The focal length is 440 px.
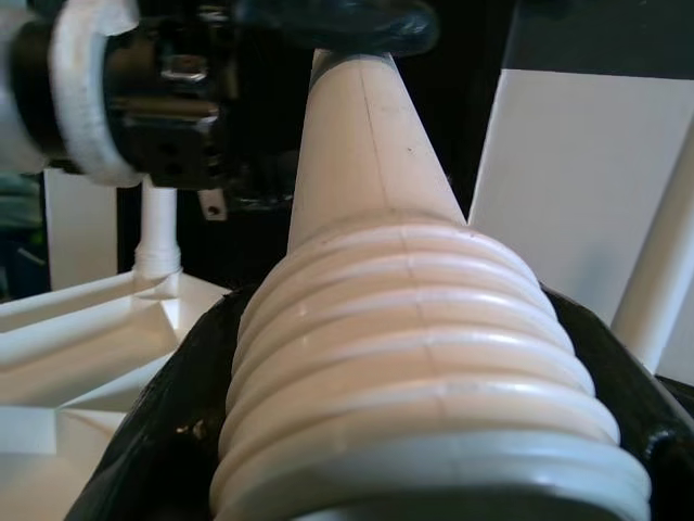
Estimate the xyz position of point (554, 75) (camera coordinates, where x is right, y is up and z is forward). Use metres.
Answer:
(0.249, 0.215, 0.521)

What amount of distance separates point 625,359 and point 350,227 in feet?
0.154

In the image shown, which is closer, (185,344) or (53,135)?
(185,344)

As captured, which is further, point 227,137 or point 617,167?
point 617,167

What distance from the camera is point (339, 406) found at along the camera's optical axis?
53mm

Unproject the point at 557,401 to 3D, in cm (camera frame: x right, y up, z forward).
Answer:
(2.7, -1.9, 5.6)

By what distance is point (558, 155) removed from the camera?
0.522 meters

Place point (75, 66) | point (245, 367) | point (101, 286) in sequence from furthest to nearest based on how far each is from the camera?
point (101, 286) → point (75, 66) → point (245, 367)

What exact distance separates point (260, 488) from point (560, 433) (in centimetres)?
3.8

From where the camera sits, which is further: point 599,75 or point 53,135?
point 599,75

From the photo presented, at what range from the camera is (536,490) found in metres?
0.049

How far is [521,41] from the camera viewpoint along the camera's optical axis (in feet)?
1.757

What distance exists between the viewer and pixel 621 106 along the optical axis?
483 millimetres

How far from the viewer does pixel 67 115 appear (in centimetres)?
13.0

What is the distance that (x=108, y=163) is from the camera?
0.469 feet

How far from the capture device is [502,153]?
1.835ft

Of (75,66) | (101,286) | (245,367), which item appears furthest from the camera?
(101,286)

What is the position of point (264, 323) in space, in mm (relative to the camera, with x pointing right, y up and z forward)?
(-12, -10, 62)

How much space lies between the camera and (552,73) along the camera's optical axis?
521 millimetres

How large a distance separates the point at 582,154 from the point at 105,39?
516 mm

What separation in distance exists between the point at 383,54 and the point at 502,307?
91 mm

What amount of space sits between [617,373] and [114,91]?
14.8 centimetres

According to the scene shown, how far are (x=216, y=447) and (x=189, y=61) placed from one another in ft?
0.382
